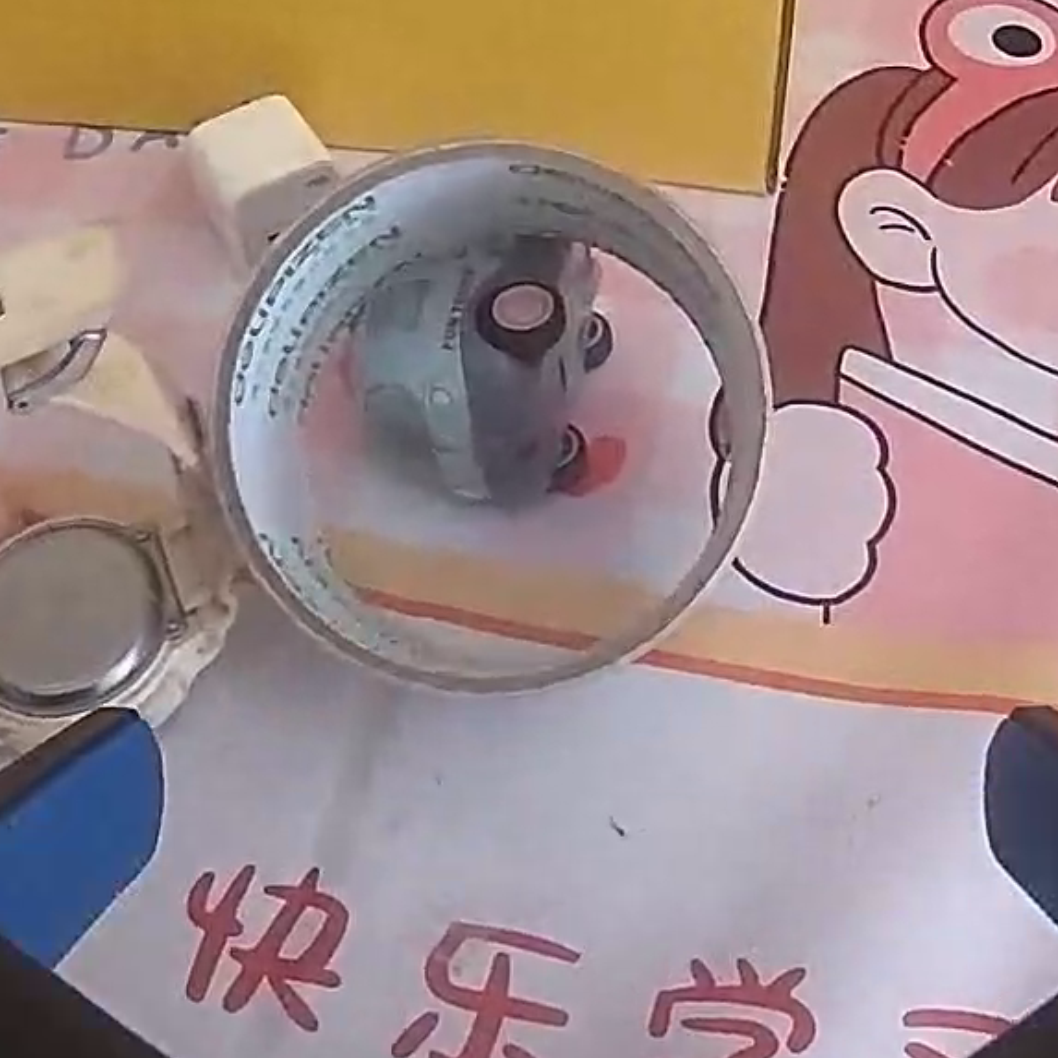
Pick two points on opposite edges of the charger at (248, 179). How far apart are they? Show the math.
True size ≈ 2.7 cm
Opposite edges: (209, 205), (315, 135)
Apparent size = sqrt((315 - 209)^2 + (205 - 135)^2) = 127 px
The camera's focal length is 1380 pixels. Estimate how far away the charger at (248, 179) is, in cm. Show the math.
Depth = focal length * true size / apparent size = 1380 * 2.7 / 127 = 29.3 cm
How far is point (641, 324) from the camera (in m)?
0.283
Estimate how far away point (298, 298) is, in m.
0.210
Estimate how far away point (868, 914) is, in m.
0.202
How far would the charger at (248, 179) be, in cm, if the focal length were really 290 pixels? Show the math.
Depth = focal length * true size / apparent size = 290 * 2.7 / 127 = 6.2 cm
